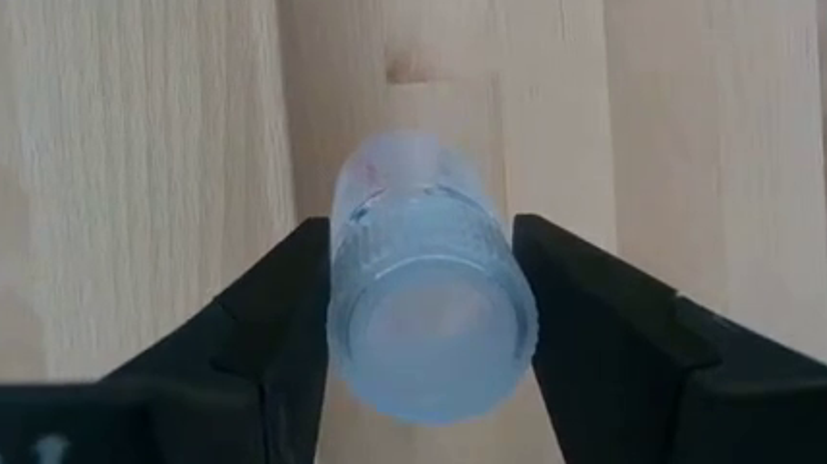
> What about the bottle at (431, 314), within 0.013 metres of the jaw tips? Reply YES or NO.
NO
